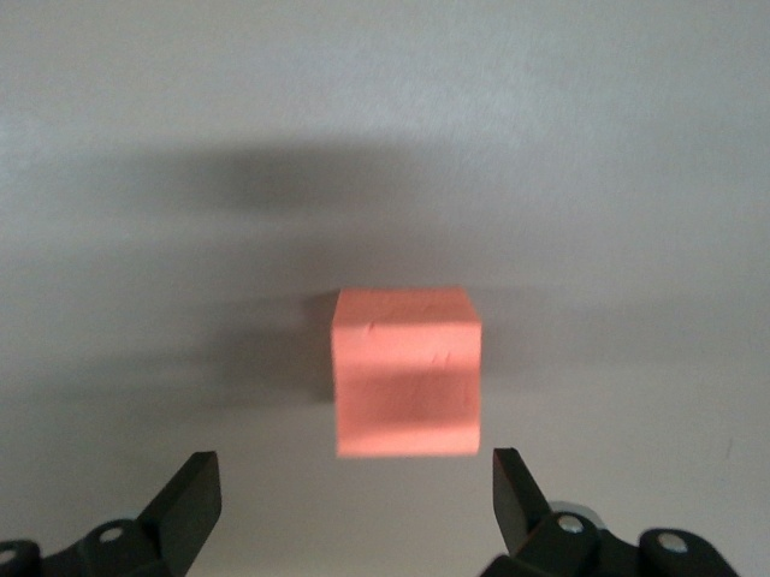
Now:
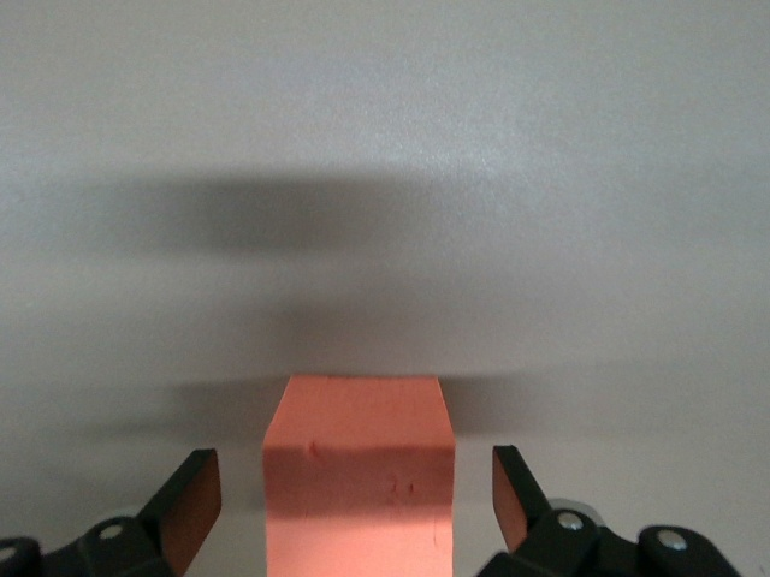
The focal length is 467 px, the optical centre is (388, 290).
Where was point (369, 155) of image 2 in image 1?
[398, 102]
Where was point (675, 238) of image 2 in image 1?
[663, 166]
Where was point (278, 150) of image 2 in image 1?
[319, 101]
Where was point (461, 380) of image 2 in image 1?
[480, 296]
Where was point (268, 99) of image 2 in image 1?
[309, 55]
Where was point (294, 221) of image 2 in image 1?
[334, 163]
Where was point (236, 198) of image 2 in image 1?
[284, 145]
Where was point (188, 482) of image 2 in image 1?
on the gripper
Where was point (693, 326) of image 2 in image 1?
[679, 243]
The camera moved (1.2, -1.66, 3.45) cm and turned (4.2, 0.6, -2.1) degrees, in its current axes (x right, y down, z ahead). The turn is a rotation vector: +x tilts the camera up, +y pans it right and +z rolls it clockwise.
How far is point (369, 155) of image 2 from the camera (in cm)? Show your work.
Match in image 1: (398, 102)
Lens distortion: small
Without the rotation = (398, 102) rotated by (-4.2, -0.6, 2.1) degrees = (399, 141)
Disparity in x = 399 - 369 = 30 px
Pixels from centre = 399 - 388 = 11 px
Depth = (focal length * move right - pixels from centre * move ahead) / disparity = (467 * 1.2 - 11 * 3.45) / 30 = (560.4 - 37.95) / 30 = 522.45 / 30 = 17.4 cm
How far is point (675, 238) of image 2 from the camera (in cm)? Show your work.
Match in image 1: (663, 166)
Lens distortion: small
Without the rotation = (663, 166) rotated by (-4.2, -0.6, 2.1) degrees = (656, 212)
Disparity in y = 212 - 238 = -26 px
Pixels from centre = 212 - 290 = -78 px
Depth = (focal length * move down - pixels from centre * move ahead) / disparity = (467 * (-1.66) - (-78) * 3.45) / (-26) = (-775.22 - (-269.1)) / (-26) = -506.12 / (-26) = 19.5 cm
